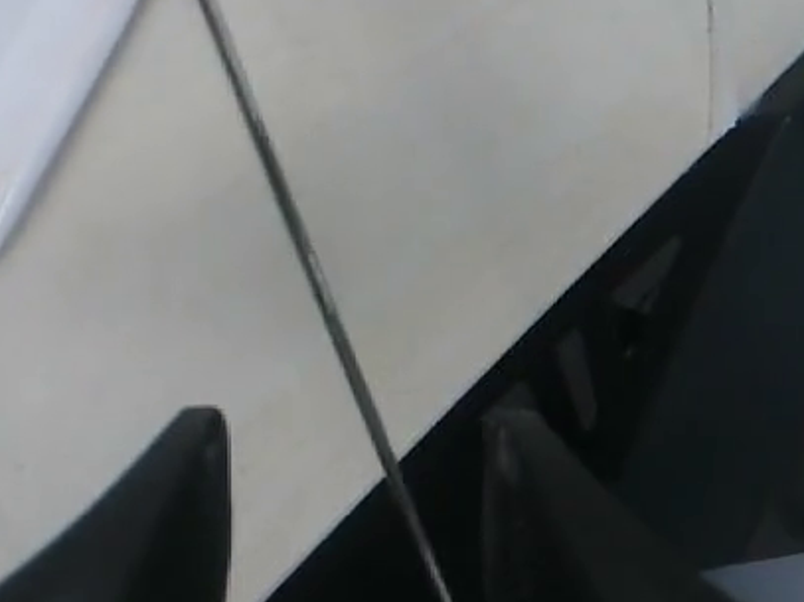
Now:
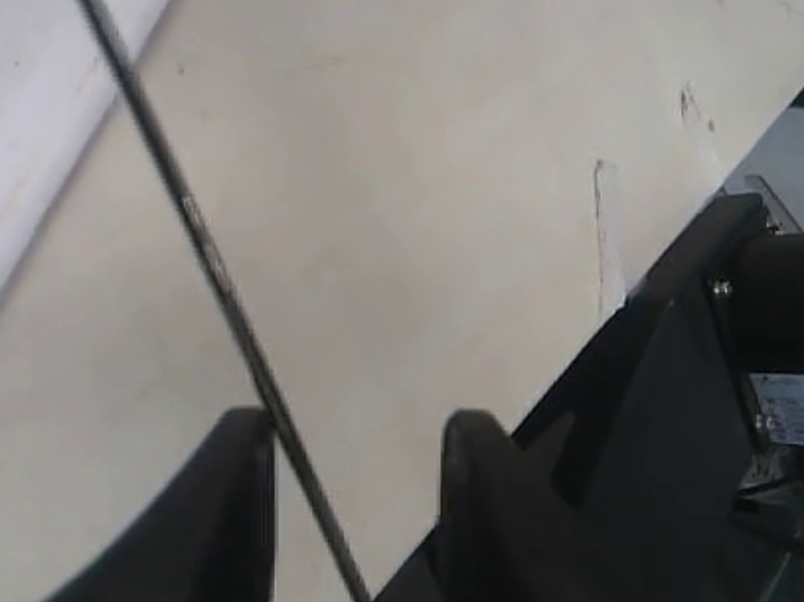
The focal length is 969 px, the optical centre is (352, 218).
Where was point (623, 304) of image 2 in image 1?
[734, 124]
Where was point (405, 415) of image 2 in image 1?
[501, 220]
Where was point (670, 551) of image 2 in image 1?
[778, 375]
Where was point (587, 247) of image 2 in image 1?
[697, 64]
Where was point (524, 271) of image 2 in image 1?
[627, 85]
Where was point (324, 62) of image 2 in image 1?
out of view
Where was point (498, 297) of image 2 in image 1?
[599, 109]
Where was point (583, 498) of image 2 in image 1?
[687, 319]
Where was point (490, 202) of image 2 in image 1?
[592, 12]
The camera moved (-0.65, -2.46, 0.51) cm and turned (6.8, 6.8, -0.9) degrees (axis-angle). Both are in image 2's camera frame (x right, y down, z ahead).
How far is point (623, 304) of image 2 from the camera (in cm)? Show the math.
Match in image 1: (734, 124)
Lens distortion: small
With the camera's turn undone = (734, 124) rotated by (-6.8, -6.8, 0.9) degrees = (606, 246)
Disparity in y = 246 - 304 = -58 px
Pixels from centre = 246 - 218 = 28 px
Depth = (focal length * move down - pixels from centre * move ahead) / disparity = (969 * (-2.46) - 28 * 0.51) / (-58) = (-2383.74 - 14.28) / (-58) = -2398.02 / (-58) = 41.3 cm
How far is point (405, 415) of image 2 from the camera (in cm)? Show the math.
Match in image 1: (501, 220)
Lens distortion: small
With the camera's turn undone = (501, 220) rotated by (-6.8, -6.8, 0.9) degrees = (384, 336)
Disparity in y = 336 - 415 = -79 px
Pixels from centre = 336 - 218 = 118 px
Depth = (focal length * move down - pixels from centre * move ahead) / disparity = (969 * (-2.46) - 118 * 0.51) / (-79) = (-2383.74 - 60.18) / (-79) = -2443.92 / (-79) = 30.9 cm
